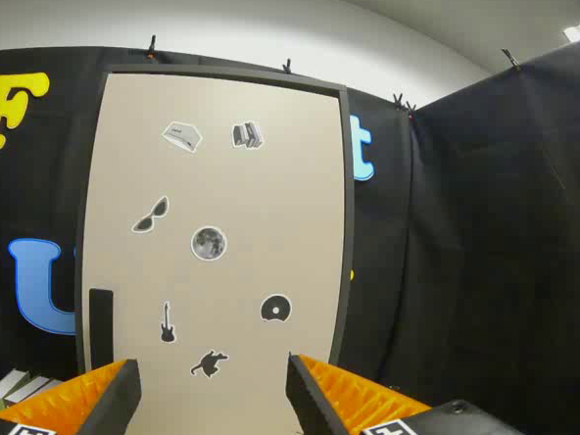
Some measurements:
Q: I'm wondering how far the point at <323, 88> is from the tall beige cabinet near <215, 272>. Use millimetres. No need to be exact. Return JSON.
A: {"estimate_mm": 361}
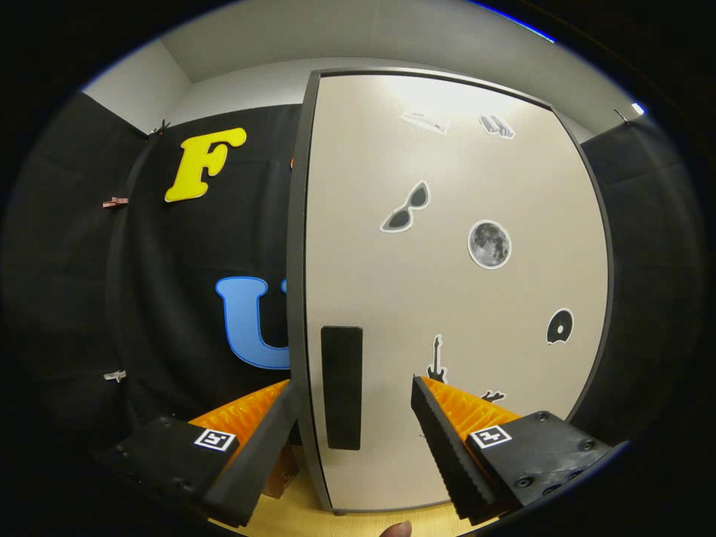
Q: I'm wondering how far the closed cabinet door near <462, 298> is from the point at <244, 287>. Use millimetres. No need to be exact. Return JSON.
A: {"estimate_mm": 600}
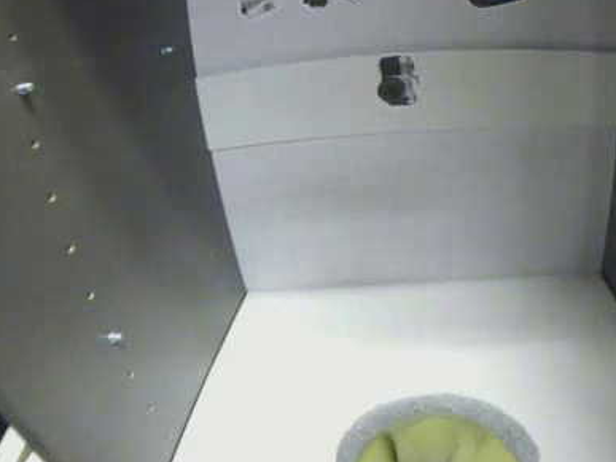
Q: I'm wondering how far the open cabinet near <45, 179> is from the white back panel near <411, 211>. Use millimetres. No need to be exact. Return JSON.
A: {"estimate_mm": 316}
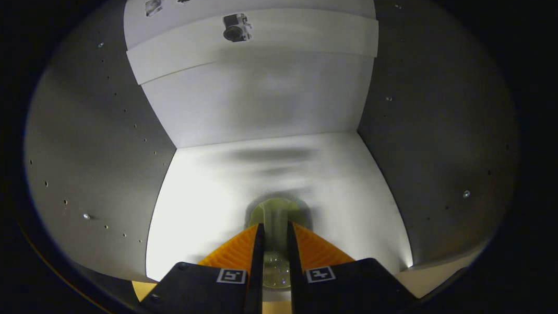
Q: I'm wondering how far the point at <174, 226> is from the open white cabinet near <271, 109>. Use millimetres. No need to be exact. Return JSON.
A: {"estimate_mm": 240}
